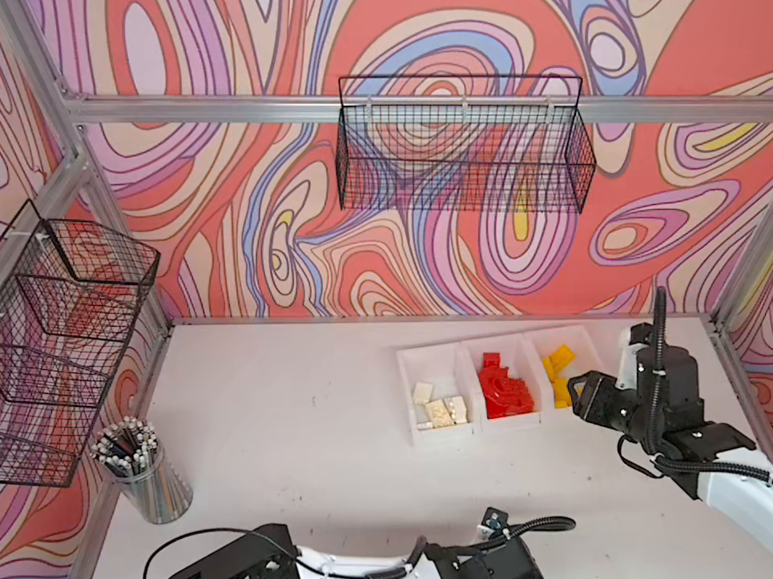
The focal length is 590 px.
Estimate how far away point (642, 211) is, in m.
1.098
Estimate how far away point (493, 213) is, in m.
1.116
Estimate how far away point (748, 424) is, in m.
1.087
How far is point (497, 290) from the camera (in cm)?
124.8
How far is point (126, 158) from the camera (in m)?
1.008
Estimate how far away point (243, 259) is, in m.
1.175
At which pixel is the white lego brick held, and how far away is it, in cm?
(440, 416), 106.4 cm
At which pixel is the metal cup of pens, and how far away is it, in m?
(128, 451), 0.852 m
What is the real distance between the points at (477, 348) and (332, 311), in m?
0.349
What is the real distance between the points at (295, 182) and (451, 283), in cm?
36.9
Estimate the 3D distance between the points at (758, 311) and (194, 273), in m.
1.141
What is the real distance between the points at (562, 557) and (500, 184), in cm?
65.5
